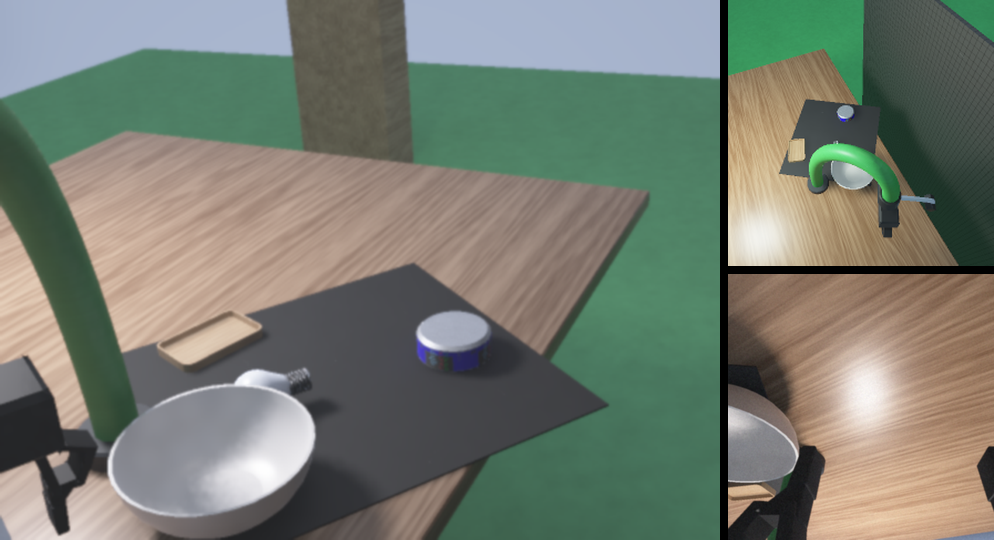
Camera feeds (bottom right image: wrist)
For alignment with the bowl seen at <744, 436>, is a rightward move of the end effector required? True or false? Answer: false
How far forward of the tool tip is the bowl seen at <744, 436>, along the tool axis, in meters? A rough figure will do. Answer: 0.13 meters more.
